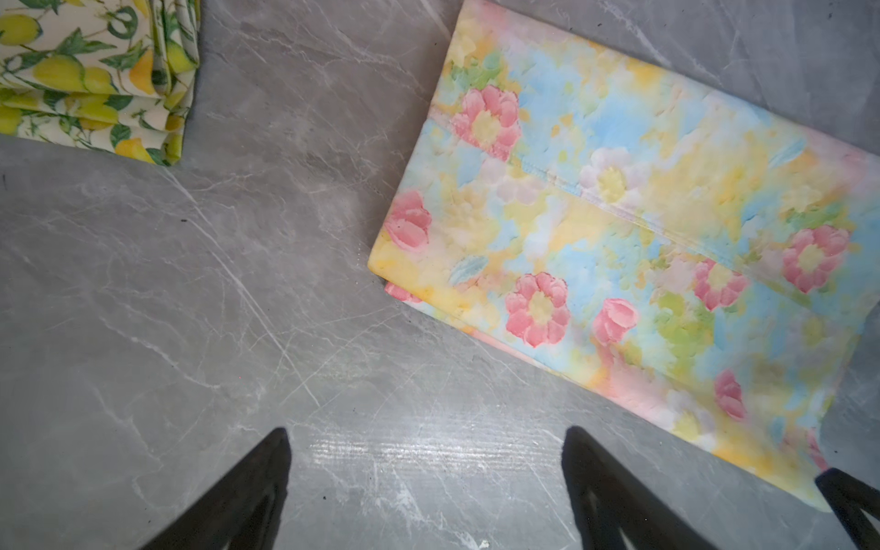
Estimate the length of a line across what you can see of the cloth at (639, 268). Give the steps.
Actual size ≈ 20.2 cm
Edge pixels: (590, 389), (714, 90)
Size in pixels = √((714 − 590)² + (389 − 90)²) = 324 px
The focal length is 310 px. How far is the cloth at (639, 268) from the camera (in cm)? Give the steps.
Depth = focal length × actual size ÷ size in pixels = 310 × 20.2 ÷ 324 = 19.3 cm
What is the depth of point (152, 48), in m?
0.173
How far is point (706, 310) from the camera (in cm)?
21.7
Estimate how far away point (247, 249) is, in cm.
20.4
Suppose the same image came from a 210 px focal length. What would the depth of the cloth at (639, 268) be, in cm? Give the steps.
Depth = focal length × actual size ÷ size in pixels = 210 × 20.2 ÷ 324 = 13.1 cm
